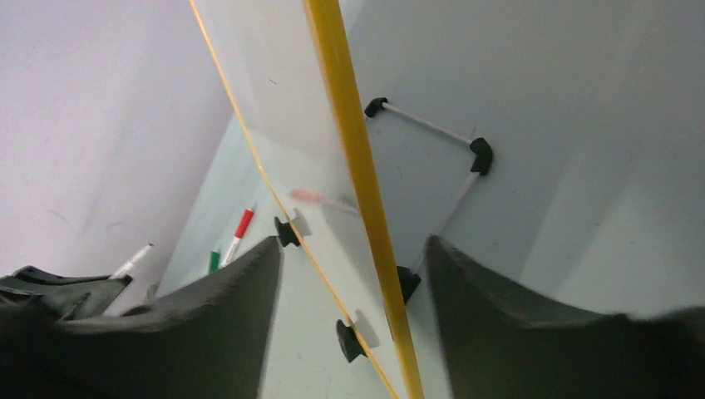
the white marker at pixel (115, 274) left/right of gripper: left
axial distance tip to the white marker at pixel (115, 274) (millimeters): 116
